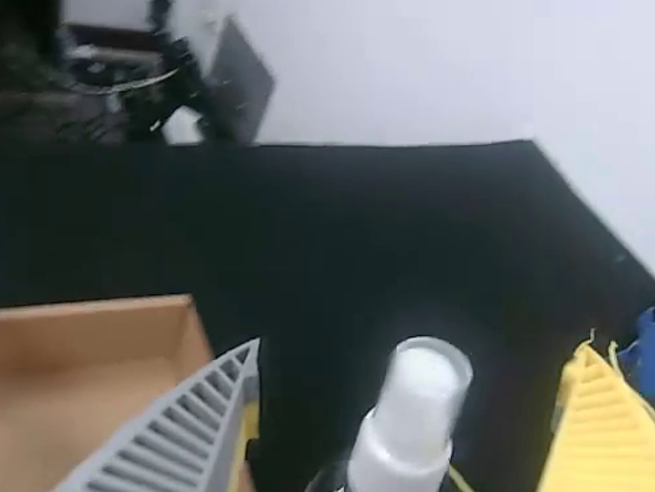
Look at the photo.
(1) Work out how much farther the surface at 576,202 lies from the camera than the cardboard box at 56,356 does.
Solution: 32.3 centimeters
(2) Please tell me the depth of the surface at 154,466 as seen from the camera.
Solution: 8.8 centimeters
(3) Relative to the camera, is the surface at 359,177 nearer than the surface at 133,441? Reply YES or NO.
Solution: NO
